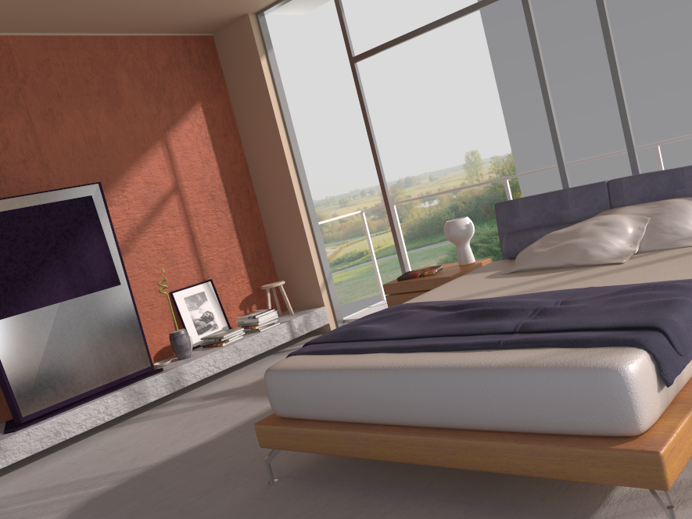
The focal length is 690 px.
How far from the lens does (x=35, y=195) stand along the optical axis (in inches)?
204

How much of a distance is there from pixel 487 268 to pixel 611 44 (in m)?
1.70

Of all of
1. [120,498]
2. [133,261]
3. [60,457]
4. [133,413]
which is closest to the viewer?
[120,498]

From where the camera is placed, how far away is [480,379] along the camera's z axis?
246 cm

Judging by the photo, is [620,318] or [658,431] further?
[620,318]

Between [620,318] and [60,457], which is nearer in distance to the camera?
[620,318]

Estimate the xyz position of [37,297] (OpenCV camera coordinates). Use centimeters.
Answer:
(-221, 27, 504)

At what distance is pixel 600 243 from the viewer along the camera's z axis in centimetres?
380

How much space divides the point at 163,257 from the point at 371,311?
2.11 meters

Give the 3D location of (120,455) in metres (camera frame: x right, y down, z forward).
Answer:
(-1.47, 1.28, 4.55)

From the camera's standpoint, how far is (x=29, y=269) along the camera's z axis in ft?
16.5

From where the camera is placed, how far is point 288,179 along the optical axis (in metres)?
6.76

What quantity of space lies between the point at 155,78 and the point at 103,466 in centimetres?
362

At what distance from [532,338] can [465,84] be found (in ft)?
74.6

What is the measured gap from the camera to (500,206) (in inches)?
193

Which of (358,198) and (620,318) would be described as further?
(358,198)

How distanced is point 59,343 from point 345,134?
1933 cm

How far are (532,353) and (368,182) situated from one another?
71.0 ft

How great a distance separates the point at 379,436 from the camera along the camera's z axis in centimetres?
282

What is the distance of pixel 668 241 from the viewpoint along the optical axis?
3692mm

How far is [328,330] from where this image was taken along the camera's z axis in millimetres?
6888

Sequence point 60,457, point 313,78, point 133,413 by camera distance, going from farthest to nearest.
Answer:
point 313,78, point 133,413, point 60,457

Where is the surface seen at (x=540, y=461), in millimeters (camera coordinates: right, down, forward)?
(657, 682, 2318)
